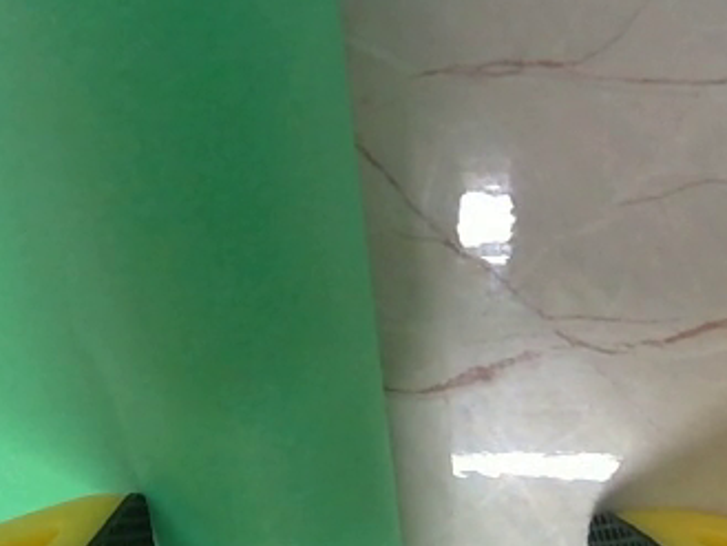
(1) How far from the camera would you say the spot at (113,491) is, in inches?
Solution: That's 3.9 in.
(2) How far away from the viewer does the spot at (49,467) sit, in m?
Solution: The depth is 0.104 m.
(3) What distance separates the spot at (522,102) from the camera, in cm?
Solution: It's roughly 6.6 cm from the lens.
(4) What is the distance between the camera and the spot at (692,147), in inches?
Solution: The spot at (692,147) sits about 2.5 in away.
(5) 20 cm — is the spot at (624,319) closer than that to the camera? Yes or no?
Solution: yes
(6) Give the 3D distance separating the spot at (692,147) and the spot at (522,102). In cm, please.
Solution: They're about 1.3 cm apart.
